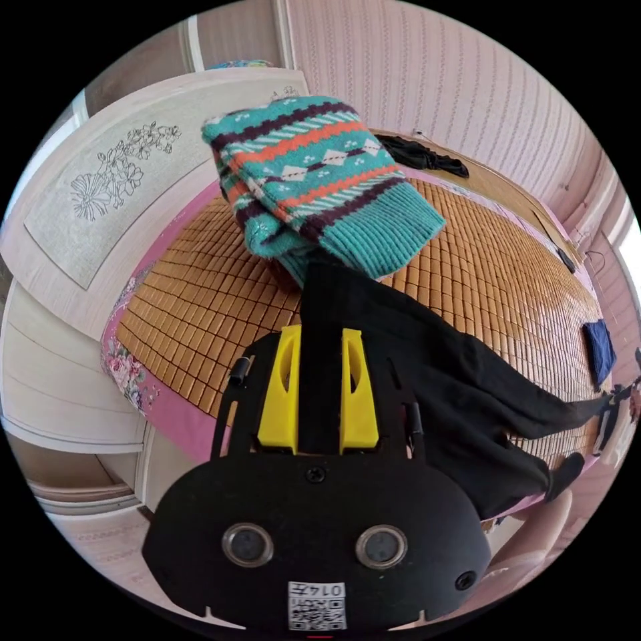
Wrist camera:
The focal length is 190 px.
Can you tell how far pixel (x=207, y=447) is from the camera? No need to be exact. 27 cm
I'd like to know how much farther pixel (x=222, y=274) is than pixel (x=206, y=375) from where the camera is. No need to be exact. 9 cm
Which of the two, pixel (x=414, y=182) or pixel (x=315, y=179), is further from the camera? Pixel (x=414, y=182)
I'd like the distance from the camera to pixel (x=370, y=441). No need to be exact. 6 cm
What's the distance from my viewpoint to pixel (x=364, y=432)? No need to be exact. 6 cm
